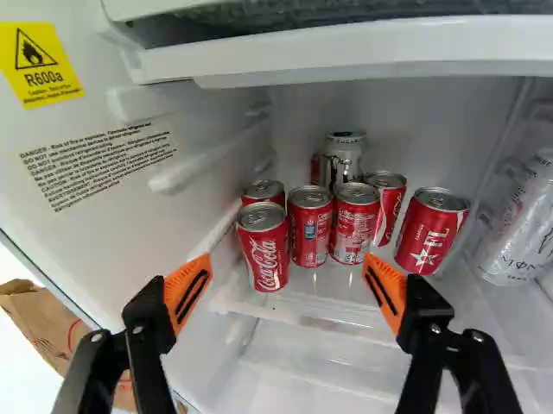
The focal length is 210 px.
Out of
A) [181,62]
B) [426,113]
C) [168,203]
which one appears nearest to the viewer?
[181,62]

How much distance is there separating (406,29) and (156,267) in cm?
21.6

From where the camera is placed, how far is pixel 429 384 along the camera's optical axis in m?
0.082

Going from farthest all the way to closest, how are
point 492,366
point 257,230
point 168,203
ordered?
point 257,230, point 168,203, point 492,366

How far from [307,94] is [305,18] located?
0.739 feet

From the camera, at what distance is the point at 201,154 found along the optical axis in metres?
0.205

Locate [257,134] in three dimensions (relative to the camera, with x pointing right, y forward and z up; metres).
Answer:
(-0.044, 0.321, 0.125)

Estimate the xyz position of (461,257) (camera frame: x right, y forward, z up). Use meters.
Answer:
(0.345, 0.399, -0.082)

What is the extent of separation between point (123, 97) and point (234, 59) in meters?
0.076

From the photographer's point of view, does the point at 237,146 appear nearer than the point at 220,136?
No

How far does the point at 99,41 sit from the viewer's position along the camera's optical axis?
0.110 meters

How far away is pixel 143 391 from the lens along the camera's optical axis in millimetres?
80

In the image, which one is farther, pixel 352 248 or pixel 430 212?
pixel 352 248

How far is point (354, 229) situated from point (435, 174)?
23.5cm

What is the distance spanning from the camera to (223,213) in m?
0.253

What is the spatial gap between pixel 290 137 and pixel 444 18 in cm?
32.0

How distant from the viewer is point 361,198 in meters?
0.244

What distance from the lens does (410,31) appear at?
0.088 m

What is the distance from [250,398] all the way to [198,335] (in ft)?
1.018

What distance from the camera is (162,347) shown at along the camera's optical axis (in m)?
0.118

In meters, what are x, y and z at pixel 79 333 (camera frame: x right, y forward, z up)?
(-0.442, 0.429, -0.254)

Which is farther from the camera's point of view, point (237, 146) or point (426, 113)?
point (426, 113)

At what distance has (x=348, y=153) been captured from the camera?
0.891ft
